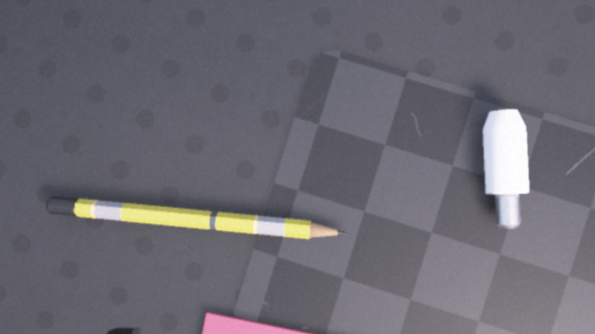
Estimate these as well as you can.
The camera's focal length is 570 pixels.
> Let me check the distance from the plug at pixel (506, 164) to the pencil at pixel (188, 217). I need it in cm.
~13.0 cm
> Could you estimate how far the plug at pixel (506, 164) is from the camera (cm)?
~22.1 cm
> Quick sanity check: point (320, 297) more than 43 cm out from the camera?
no
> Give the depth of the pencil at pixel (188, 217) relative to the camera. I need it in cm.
~23.9 cm
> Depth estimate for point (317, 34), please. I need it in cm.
~24.3 cm
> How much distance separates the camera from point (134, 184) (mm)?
~249 mm
